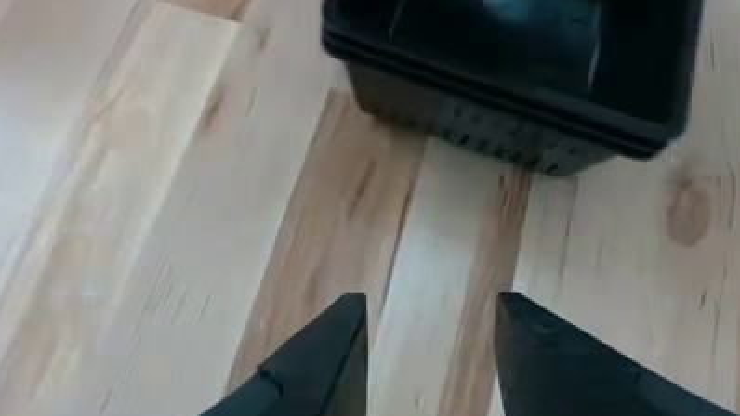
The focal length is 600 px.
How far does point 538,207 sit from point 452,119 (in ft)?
0.169

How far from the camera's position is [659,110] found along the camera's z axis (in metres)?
0.190

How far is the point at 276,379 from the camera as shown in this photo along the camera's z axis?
7.1cm

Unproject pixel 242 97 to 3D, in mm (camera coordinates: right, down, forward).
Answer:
(-50, -44, 242)

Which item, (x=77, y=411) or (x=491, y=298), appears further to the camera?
(x=491, y=298)

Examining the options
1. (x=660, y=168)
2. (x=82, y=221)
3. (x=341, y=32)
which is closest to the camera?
(x=341, y=32)

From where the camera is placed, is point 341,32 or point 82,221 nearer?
point 341,32

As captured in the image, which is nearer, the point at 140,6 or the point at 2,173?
the point at 2,173

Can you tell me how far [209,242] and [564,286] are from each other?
0.132m

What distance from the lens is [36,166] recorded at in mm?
223

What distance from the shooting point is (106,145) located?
0.229 meters

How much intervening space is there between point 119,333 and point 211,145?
0.076m

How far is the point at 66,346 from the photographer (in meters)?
0.200

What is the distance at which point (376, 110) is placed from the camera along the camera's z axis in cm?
23.6

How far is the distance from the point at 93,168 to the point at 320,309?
0.326 ft

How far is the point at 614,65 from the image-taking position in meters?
0.241

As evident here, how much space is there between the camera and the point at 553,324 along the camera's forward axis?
9.1 cm

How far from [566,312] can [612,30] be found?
4.93 inches

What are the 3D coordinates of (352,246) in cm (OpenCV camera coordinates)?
(-0.6, 1.4, 22.2)

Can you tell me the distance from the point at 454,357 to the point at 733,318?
0.111 meters

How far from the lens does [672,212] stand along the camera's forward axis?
24.0cm

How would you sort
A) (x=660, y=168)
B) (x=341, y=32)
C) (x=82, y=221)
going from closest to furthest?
(x=341, y=32), (x=82, y=221), (x=660, y=168)

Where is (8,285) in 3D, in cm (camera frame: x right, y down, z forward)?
(-12.3, 2.6, 20.6)
